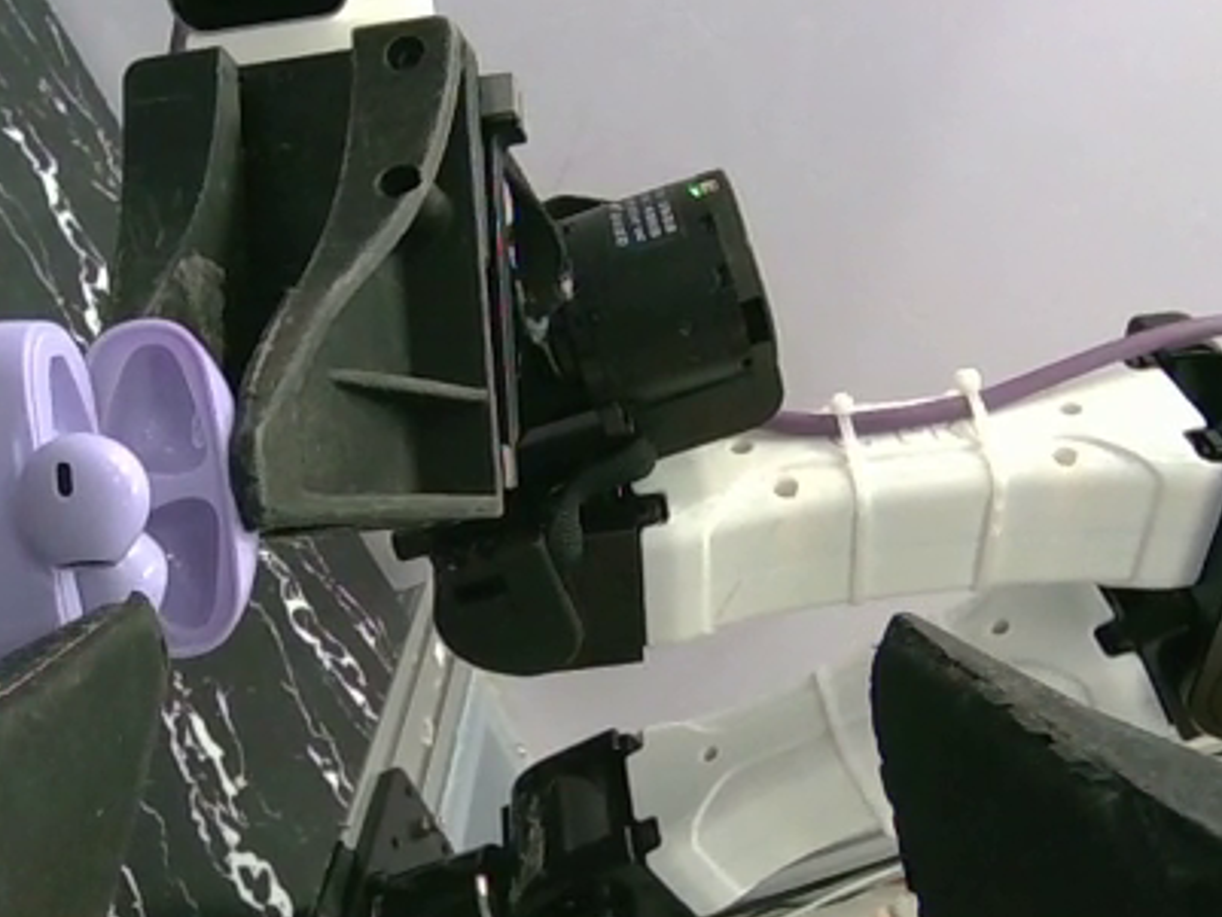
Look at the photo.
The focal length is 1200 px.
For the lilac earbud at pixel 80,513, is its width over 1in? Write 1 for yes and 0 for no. 0
